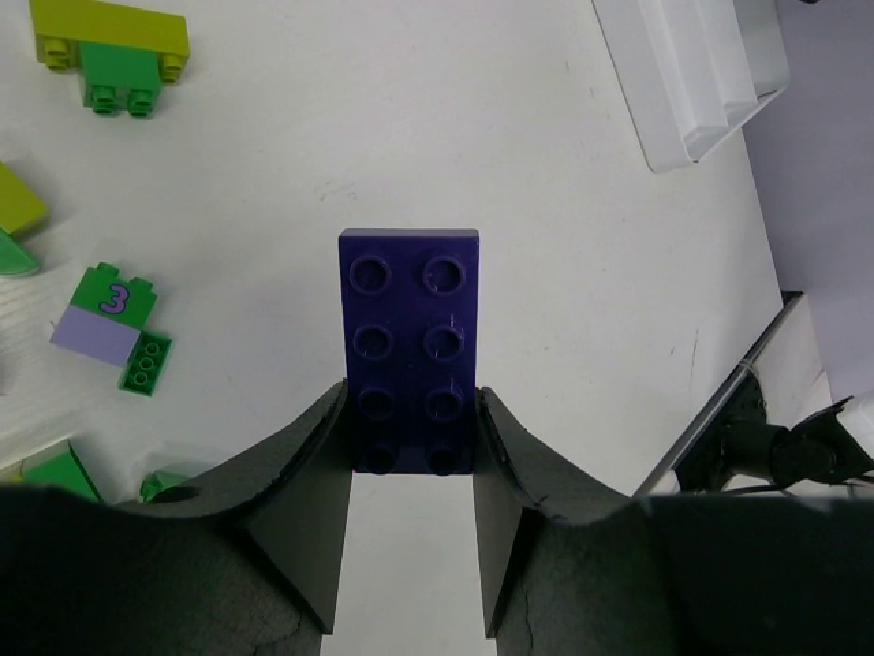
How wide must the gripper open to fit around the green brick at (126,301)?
Roughly 1.9 cm.
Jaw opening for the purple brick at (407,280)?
roughly 3.0 cm
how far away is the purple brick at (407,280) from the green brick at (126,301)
19.2 cm
